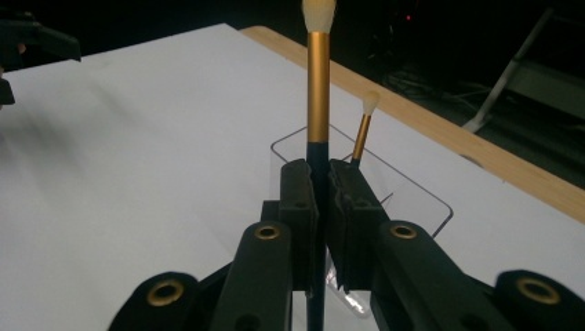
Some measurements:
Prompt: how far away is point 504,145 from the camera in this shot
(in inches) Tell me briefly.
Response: Approximately 60.5 inches.

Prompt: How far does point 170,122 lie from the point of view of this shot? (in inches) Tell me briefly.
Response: Approximately 15.8 inches.

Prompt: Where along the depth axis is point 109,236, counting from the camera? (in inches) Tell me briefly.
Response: 10.9 inches.

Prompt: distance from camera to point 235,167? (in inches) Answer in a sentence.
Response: It's 13.9 inches away.

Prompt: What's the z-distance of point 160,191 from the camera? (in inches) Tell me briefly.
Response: Roughly 12.6 inches.

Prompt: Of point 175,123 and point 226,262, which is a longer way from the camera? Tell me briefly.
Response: Probably point 175,123.

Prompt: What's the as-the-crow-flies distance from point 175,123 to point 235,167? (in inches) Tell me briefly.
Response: Roughly 4.6 inches.

